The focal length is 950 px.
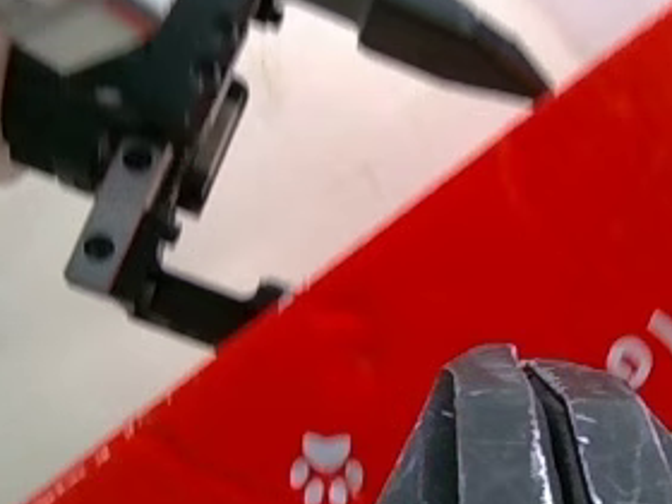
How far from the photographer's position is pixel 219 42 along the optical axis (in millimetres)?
208

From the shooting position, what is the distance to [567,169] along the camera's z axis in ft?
0.487

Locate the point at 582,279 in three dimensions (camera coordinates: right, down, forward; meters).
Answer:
(0.037, 0.004, 0.141)

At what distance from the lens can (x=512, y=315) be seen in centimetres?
14.2

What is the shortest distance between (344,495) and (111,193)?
86 mm

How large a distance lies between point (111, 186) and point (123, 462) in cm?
6.8

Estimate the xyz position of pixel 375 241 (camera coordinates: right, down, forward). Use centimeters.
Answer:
(0.7, -0.1, 15.1)

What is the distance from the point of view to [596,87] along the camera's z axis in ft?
0.501

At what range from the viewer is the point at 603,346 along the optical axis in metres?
0.138

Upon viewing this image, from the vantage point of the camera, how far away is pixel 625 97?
0.151 metres

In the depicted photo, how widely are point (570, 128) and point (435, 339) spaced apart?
0.040 meters

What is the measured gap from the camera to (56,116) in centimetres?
20.1

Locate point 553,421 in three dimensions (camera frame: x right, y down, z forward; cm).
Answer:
(1.8, 1.4, 7.6)

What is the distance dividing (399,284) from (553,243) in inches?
0.97

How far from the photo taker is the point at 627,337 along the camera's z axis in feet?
0.451

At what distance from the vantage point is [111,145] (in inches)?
8.02
